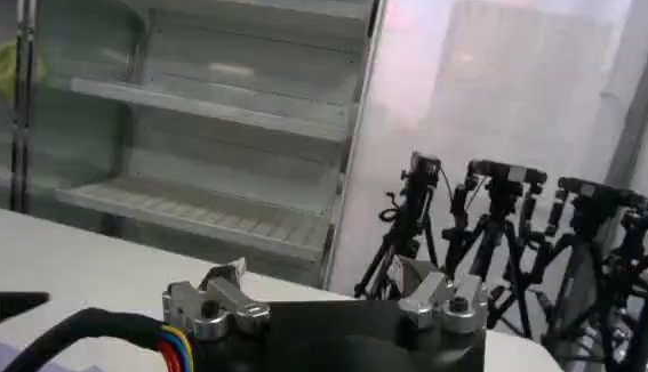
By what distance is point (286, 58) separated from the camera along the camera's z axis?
1631 millimetres

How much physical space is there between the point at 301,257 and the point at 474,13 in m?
1.379

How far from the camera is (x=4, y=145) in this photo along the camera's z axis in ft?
4.519

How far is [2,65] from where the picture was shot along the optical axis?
1.370 m

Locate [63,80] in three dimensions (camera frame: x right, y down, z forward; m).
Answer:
(-0.978, -0.396, 1.380)

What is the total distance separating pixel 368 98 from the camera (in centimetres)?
168.8

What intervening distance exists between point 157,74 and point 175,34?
18.3cm

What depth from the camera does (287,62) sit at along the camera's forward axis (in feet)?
5.353

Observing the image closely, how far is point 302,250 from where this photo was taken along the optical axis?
4.821 ft

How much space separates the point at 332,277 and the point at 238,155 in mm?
650

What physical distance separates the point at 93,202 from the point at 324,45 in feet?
3.697

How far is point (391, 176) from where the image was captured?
1.696 meters

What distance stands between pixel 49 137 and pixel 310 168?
1.016 m

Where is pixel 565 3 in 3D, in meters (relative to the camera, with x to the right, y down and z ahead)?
(1.153, -0.871, 1.832)

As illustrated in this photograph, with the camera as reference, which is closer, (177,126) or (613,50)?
(177,126)

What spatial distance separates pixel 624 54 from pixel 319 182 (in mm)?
1550

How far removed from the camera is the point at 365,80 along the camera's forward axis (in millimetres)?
1650

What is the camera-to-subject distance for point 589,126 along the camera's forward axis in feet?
6.045

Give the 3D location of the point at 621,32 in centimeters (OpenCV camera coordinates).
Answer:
(141.1, -72.9, 182.6)
